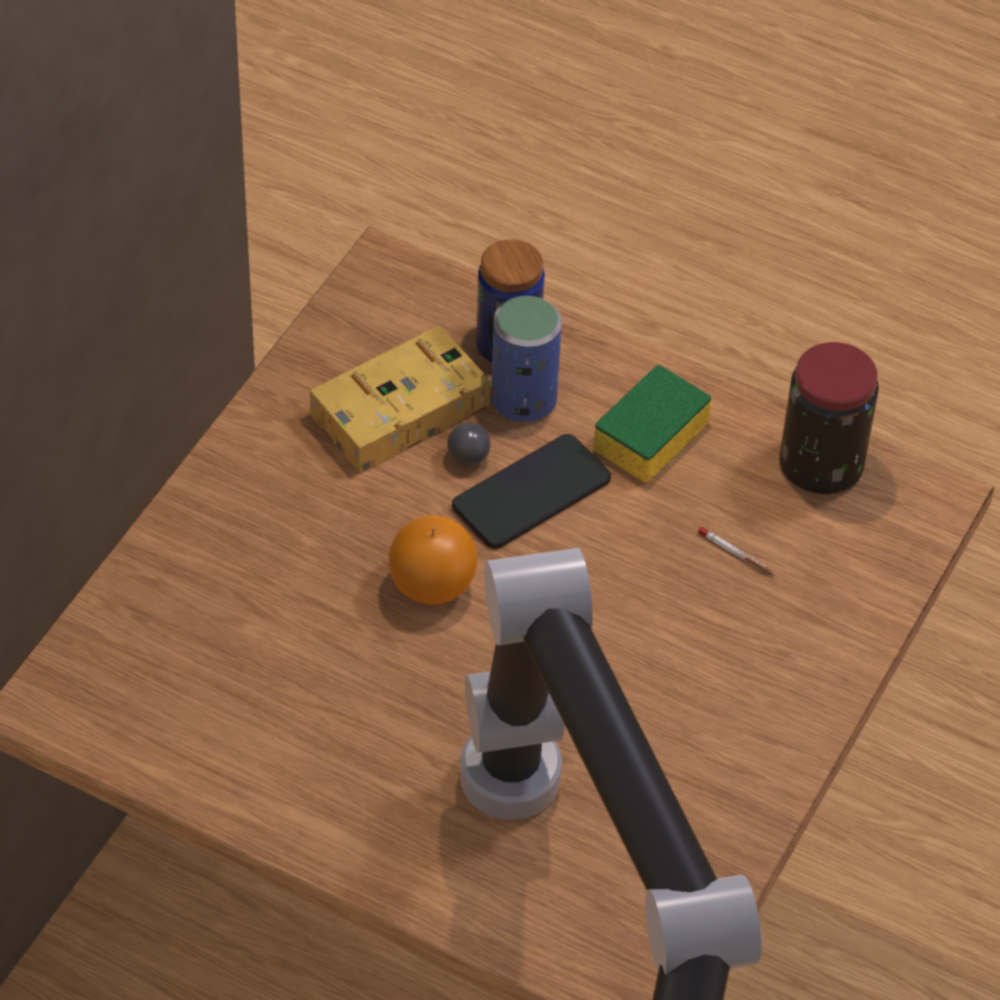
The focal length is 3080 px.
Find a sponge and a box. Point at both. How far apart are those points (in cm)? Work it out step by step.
Sponge: pixel (652, 423), depth ≈ 300.3 cm
Box: pixel (399, 398), depth ≈ 301.7 cm
Difference across the image ≈ 24.9 cm
Depth difference = 301.7 - 300.3 = 1.4 cm
Total distance = sqrt(difference across the image^2 + depth difference^2) = sqrt(24.9^2 + 1.4^2) = 24.9 cm
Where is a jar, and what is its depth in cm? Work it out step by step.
Pixel: (829, 418)
Edges: (818, 493), (841, 343)
Apparent size = sqrt((841 - 818)^2 + (493 - 343)^2) = 152 px
Real size ≈ 15.4 cm
Distance = focal length * real size / apparent size = 3080 * 15.4 / 152 = 312.1 cm
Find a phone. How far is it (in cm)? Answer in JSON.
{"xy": [531, 491], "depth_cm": 298.8}
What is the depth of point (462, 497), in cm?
298.1
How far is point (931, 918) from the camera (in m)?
3.659
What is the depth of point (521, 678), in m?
2.565
